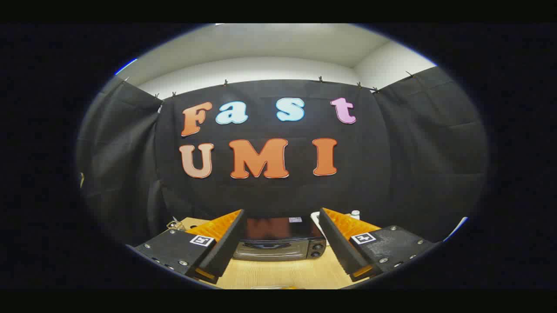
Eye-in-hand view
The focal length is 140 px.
how far between the spot at (337,228) and the spot at (164,145)
(Unit: millimeters)
Answer:
About 1157 mm
In terms of distance to the camera, which is greater: the spot at (261,96) or the spot at (337,228)?
Answer:
The spot at (261,96)
Guess how far the spot at (246,125) is from the lens. (Unit: millimeters)
Answer:
About 813 mm
Where along the depth axis is the spot at (230,157), counting from the camera? (Unit: millimeters)
Answer:
About 807 mm
what depth is the spot at (280,82) at
(Unit: millimeters)
Answer:
About 839 mm
What depth would a depth sensor at the camera report for the spot at (164,145)? (Unit: millimeters)
Answer:
About 776 mm
If I'm looking through this camera, how far away is the spot at (356,107)? (Unit: millimeters)
Answer:
About 858 mm
